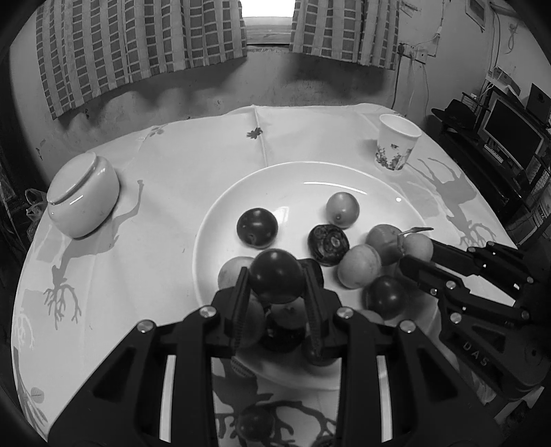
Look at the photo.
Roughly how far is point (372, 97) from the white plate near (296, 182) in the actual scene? ~0.932 meters
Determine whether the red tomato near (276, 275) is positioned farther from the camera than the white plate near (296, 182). Nope
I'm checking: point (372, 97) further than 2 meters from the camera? Nope
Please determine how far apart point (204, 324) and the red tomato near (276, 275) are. ~0.043 meters
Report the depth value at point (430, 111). ~0.901 meters
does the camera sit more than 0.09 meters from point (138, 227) Yep
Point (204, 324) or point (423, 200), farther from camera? Point (423, 200)
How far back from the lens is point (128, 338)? ~0.053 meters
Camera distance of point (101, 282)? ~0.179 meters
